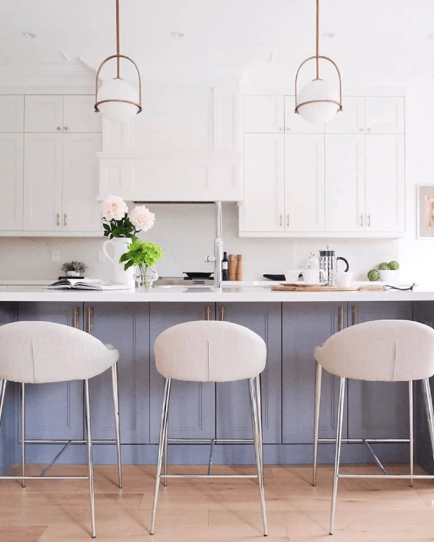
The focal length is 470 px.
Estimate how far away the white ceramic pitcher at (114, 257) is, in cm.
244.1
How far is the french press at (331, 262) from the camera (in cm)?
249.0
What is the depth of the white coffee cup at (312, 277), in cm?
244.5
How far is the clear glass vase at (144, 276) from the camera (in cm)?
242.8
